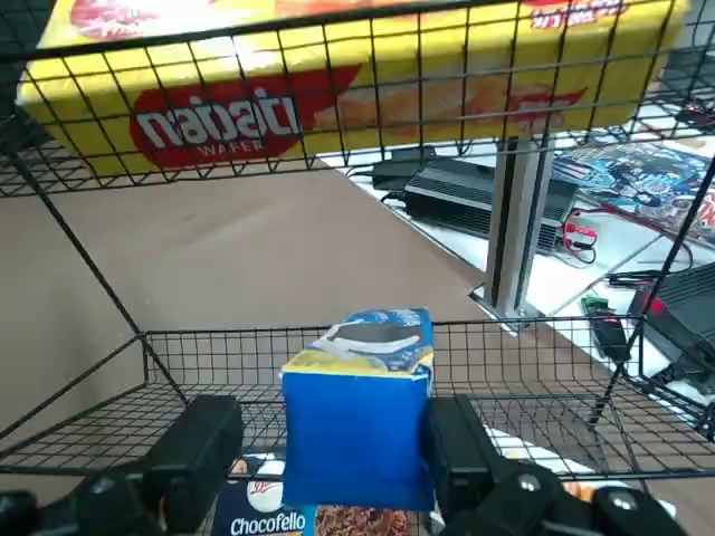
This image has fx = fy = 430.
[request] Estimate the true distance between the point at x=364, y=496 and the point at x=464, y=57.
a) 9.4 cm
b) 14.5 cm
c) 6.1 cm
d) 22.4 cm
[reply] b
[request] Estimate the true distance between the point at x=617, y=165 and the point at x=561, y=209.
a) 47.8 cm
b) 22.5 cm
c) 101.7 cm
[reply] b
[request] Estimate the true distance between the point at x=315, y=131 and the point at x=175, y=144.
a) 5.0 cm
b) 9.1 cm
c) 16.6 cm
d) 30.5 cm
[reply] a
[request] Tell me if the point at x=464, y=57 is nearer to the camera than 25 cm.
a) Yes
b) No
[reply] a
